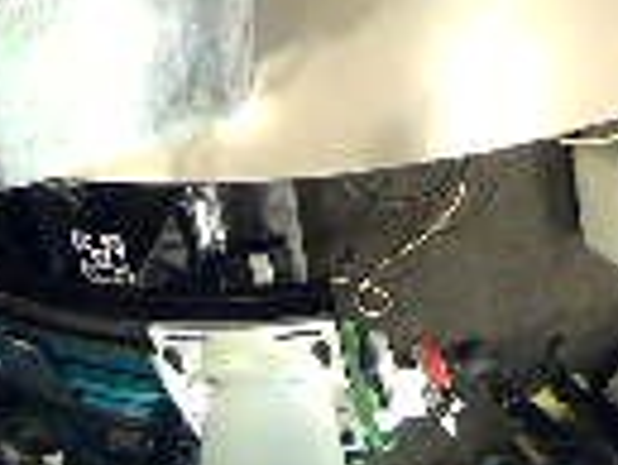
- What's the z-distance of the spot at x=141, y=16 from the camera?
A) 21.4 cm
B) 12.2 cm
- A) 21.4 cm
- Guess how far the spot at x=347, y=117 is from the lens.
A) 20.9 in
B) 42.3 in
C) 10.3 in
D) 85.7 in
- C) 10.3 in
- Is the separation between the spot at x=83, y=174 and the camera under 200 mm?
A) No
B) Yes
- A) No
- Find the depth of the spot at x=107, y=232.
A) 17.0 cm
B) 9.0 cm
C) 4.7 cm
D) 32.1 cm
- D) 32.1 cm
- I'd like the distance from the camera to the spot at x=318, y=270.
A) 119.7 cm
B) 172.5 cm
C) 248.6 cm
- A) 119.7 cm
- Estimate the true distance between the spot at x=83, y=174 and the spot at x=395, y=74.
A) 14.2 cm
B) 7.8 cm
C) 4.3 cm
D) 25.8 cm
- D) 25.8 cm
